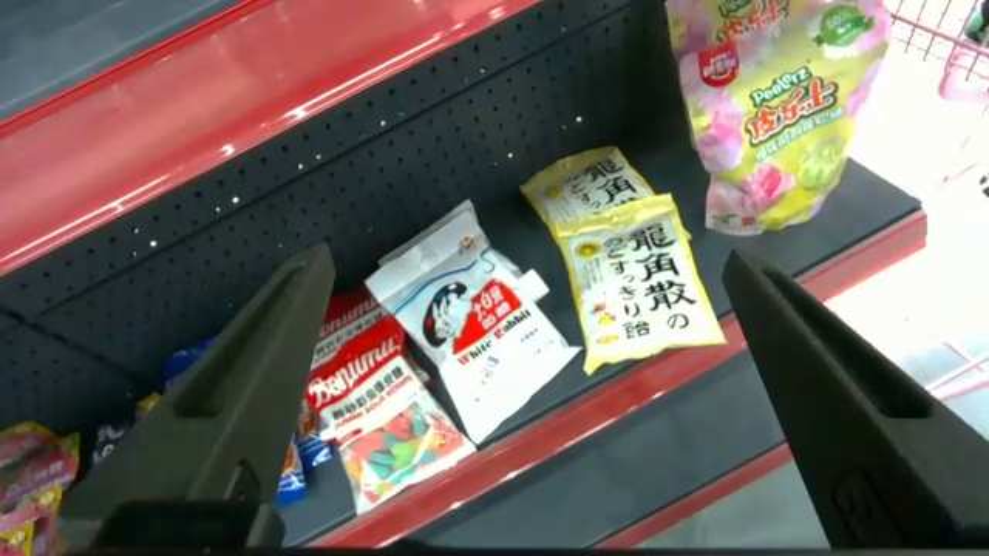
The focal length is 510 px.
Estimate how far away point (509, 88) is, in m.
0.568
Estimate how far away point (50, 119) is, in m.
0.162
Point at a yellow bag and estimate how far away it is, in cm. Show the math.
Position in the image: (640, 295)
Endpoints: (573, 296), (694, 267)
Apparent size = √((694 - 573)² + (296 - 267)²) = 124 px
Physical size ≈ 12.3 cm
Distance = focal length · physical size / apparent size = 510 · 12.3 / 124 = 50.6 cm
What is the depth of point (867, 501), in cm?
8.2
